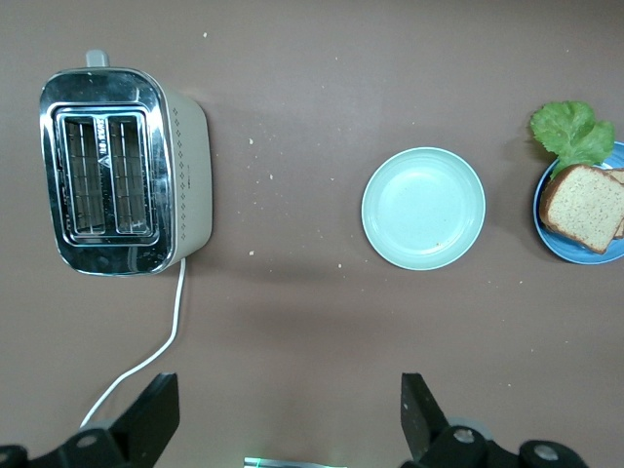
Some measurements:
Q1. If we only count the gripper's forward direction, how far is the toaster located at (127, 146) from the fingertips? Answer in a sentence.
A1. The remaining forward travel before the fingers are even with the toaster located at (127, 146) is 12.6 inches.

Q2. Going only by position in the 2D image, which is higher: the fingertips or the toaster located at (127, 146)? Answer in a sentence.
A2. In the 2D image, the toaster located at (127, 146) appears higher than the fingertips.

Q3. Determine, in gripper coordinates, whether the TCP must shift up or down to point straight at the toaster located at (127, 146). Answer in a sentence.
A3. In the tool frame, the vertical direction toward the toaster located at (127, 146) is up.

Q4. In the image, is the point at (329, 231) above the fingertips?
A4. Yes.

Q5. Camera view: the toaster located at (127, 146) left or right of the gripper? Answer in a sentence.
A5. With the gripper as reference, the toaster located at (127, 146) sits to the left.

